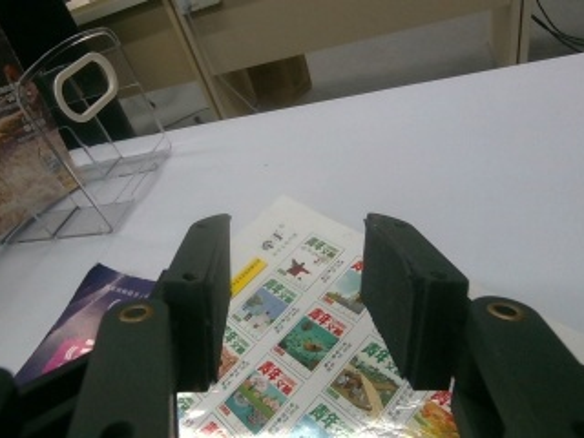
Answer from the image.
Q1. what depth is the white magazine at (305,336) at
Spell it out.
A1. one hundred ninety-three millimetres

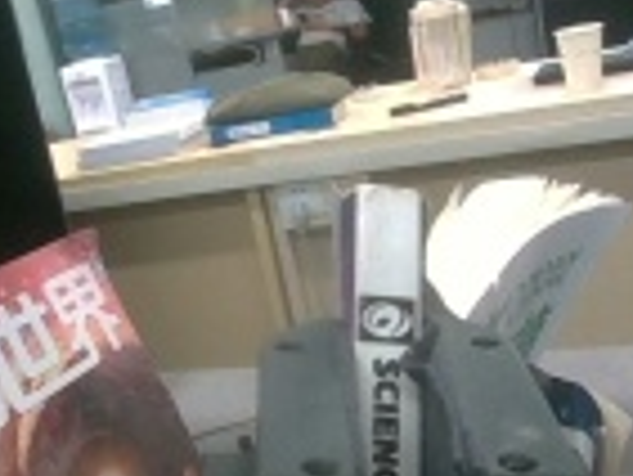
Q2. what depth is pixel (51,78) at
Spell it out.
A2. five thousand one hundred millimetres

